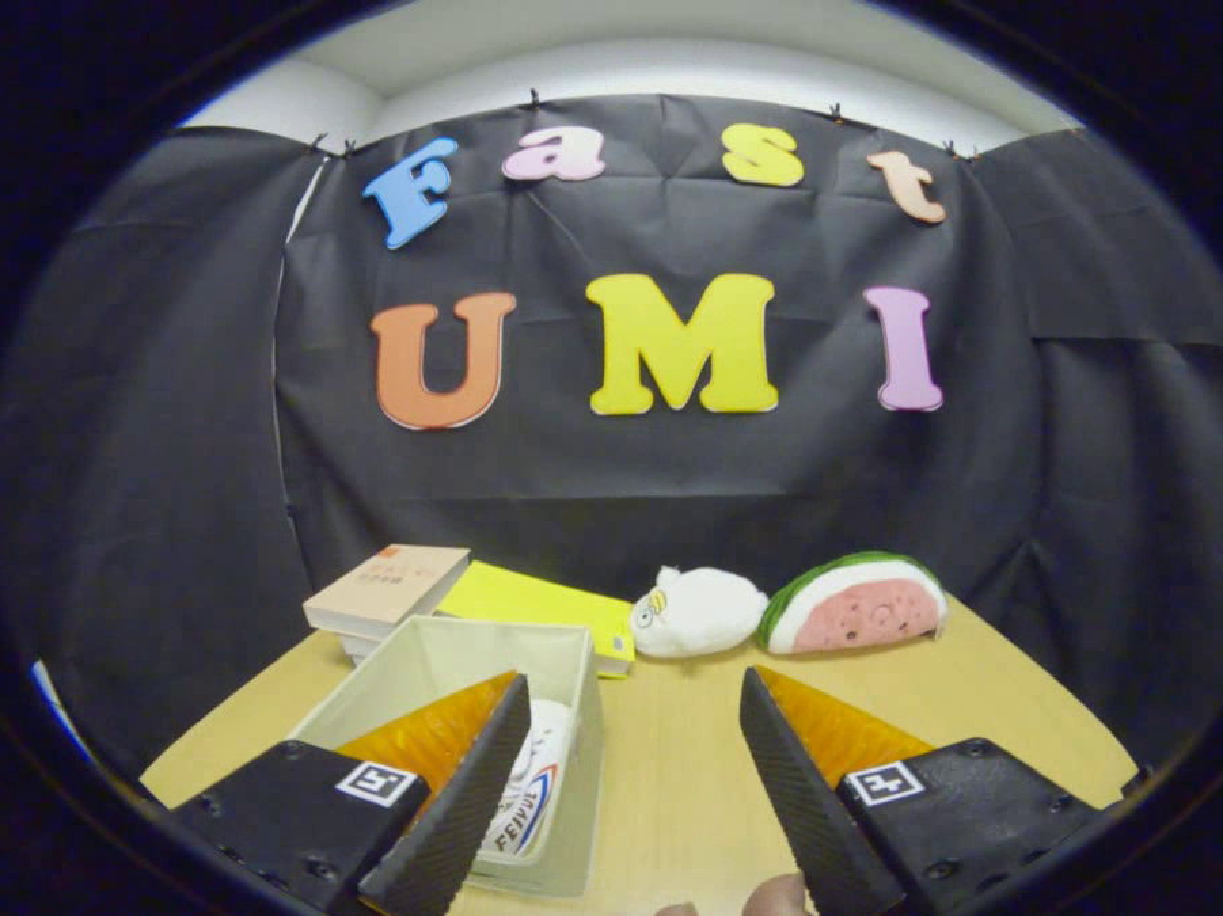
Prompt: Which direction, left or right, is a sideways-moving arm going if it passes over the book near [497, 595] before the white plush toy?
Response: right

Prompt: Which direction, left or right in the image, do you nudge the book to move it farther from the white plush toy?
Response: left

